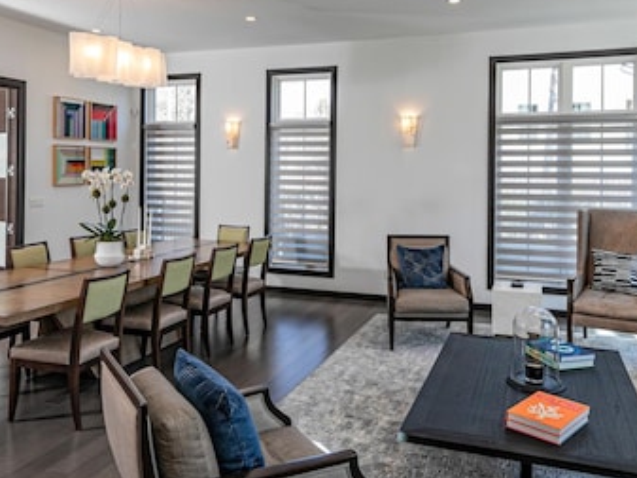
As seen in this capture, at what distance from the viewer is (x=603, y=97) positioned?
6.65 m

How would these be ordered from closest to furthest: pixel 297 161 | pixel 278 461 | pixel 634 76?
pixel 278 461, pixel 634 76, pixel 297 161

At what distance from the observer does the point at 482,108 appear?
23.1ft

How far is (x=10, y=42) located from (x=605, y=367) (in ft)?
20.5

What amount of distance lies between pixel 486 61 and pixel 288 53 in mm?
2349

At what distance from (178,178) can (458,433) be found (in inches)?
263

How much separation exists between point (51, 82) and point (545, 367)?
6.19m

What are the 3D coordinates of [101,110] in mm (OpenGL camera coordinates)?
(-2647, 1552, -8057)

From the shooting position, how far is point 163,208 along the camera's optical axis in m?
8.66

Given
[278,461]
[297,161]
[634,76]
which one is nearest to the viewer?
[278,461]

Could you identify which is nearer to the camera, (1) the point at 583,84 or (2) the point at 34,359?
(2) the point at 34,359

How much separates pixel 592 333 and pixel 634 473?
158 inches

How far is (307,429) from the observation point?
357 cm

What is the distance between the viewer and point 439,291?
5688 millimetres

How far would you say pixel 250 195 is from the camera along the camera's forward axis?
8119mm

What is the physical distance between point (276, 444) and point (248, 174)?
6086mm

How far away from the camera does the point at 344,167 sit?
25.1 feet

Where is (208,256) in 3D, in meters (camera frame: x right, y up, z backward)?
(-0.97, -0.16, -5.75)

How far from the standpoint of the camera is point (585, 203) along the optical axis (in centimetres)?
667

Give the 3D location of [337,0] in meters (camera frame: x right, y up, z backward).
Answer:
(0.17, 2.10, -5.87)

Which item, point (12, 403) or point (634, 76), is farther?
point (634, 76)

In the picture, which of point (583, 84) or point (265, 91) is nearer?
point (583, 84)

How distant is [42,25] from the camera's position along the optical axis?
6953 mm
